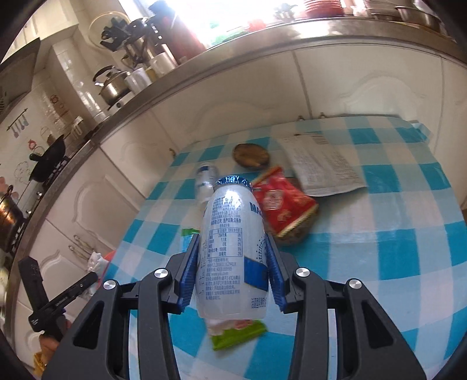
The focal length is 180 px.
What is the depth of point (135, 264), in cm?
25.9
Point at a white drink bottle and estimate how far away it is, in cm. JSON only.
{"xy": [233, 245], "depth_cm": 9.1}
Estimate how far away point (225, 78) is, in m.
0.338
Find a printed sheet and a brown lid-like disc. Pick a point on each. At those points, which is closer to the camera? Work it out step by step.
Printed sheet: at (324, 167), depth ≈ 21.1 cm
Brown lid-like disc: at (251, 155), depth ≈ 30.2 cm
Comparison: 21.1 < 30.2
Closer to the camera: printed sheet
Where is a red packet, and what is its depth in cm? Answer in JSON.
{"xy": [283, 207], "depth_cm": 18.2}
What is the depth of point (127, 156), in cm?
63.8
